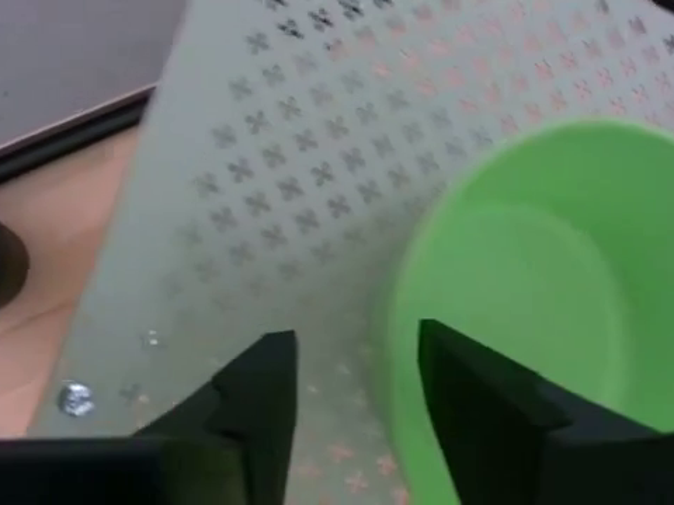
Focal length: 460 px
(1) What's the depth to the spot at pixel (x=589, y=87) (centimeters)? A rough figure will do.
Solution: Estimated at 17 centimeters.
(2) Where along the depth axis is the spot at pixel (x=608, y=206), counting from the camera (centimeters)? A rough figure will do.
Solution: I'd estimate 15 centimeters.
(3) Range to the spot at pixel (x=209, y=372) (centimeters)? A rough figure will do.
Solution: 13 centimeters from the camera.
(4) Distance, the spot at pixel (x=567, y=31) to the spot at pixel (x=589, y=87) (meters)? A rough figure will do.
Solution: ~0.02 meters
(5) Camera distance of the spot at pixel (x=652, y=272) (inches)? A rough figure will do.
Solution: Its depth is about 6 inches.
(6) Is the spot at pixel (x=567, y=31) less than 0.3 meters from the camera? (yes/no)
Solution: Yes
